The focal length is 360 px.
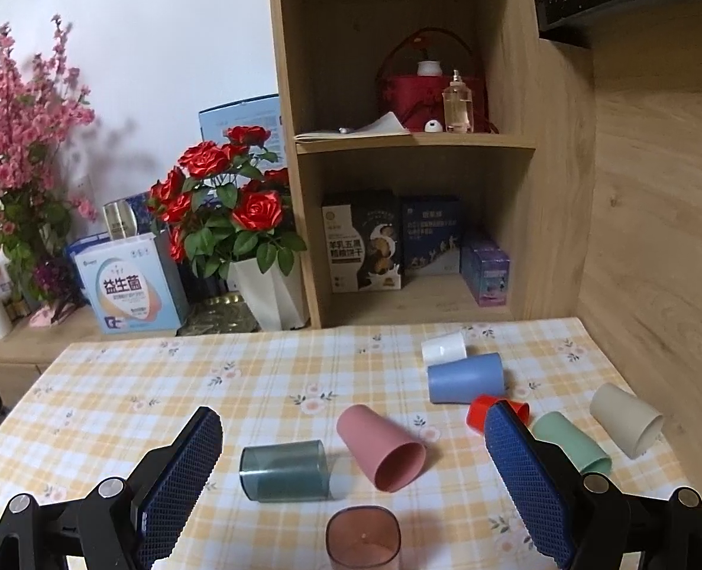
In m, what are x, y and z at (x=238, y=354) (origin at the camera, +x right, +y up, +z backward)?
(-0.215, -0.130, -0.663)

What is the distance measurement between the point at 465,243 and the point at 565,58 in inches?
20.37

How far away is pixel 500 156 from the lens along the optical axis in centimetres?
73.1

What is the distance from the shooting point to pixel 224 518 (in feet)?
1.131

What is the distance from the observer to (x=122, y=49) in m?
0.775

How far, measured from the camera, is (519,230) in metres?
0.678

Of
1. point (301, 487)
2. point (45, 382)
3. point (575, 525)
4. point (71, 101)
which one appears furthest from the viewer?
point (71, 101)

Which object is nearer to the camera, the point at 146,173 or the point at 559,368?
the point at 559,368

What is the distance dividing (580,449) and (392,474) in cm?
22.2

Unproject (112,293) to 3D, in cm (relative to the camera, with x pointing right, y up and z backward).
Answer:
(-60.6, -1.0, -79.0)

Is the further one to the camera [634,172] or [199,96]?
[199,96]

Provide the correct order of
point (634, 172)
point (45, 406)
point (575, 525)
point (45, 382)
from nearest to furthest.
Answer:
point (575, 525), point (634, 172), point (45, 406), point (45, 382)

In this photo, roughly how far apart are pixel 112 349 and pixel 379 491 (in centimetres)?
68.8

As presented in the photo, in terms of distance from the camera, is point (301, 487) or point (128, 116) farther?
point (128, 116)

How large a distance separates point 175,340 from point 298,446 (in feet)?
1.597

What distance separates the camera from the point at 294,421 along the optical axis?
19.42 inches

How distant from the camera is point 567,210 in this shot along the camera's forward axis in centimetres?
58.9

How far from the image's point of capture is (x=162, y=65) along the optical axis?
0.812 m

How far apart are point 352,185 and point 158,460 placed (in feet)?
3.006

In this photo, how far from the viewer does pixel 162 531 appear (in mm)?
65

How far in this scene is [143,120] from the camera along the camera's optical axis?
2.897ft

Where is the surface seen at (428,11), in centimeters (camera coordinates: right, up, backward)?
(19.2, 69.4, -71.6)

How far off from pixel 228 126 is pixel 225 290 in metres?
0.448
